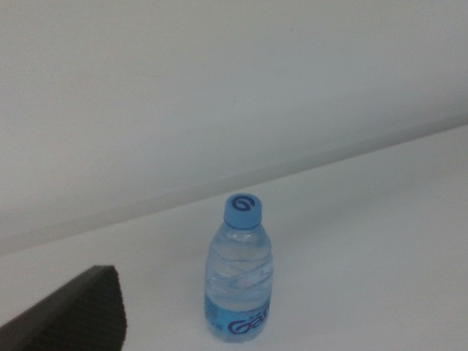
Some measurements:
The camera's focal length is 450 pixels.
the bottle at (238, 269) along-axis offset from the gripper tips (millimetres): 241
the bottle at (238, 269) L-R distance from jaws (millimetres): 42 to the left
